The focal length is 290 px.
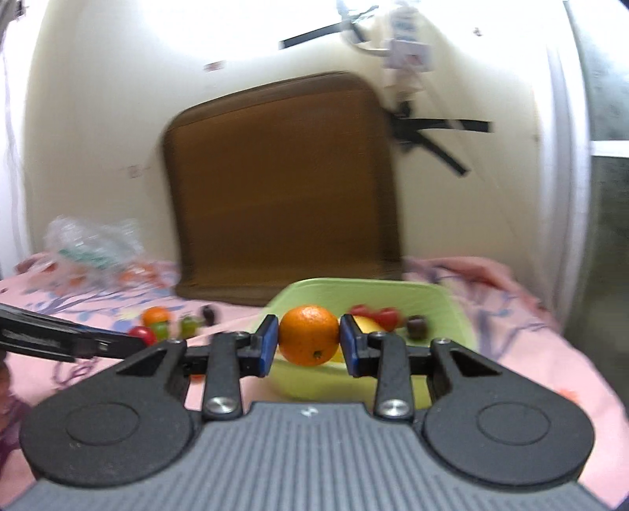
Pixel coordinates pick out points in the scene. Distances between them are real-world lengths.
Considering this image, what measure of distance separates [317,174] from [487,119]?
297mm

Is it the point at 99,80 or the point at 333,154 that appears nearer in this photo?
the point at 333,154

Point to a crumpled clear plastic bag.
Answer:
(94, 244)

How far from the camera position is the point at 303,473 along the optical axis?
0.128 feet

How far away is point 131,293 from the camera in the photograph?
17.47 inches

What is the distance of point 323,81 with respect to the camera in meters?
0.388

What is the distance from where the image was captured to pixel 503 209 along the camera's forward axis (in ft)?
1.316

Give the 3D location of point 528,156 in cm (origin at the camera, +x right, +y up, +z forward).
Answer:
(37.2, 16.2, 36.9)

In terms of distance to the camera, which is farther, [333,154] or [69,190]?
[69,190]

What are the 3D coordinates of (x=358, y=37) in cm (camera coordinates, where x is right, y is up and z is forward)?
(8.1, 34.5, 37.2)

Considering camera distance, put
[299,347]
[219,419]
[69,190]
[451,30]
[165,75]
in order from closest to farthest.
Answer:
[219,419], [299,347], [451,30], [165,75], [69,190]

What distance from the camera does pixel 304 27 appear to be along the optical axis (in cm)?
38.2

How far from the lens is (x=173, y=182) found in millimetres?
479

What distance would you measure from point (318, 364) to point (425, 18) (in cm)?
52.8

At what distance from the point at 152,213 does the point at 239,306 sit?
0.279 m

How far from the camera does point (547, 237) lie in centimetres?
36.4

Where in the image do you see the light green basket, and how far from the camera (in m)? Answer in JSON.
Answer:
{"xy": [452, 311], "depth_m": 0.246}

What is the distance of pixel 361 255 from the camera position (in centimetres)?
44.0

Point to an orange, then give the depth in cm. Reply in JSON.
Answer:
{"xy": [309, 340], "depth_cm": 12.9}

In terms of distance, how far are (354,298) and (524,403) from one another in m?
0.290
